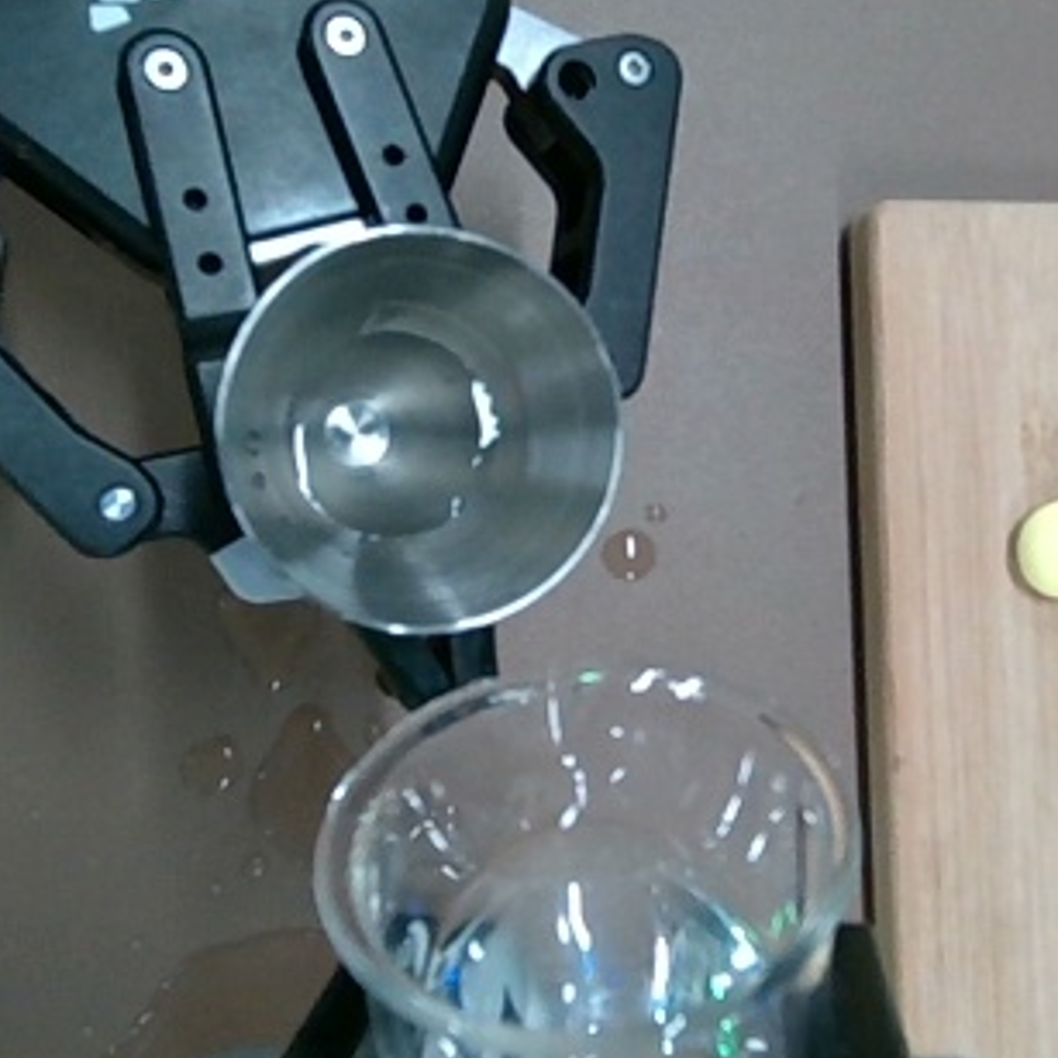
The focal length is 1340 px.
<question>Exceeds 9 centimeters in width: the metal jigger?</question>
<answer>nope</answer>
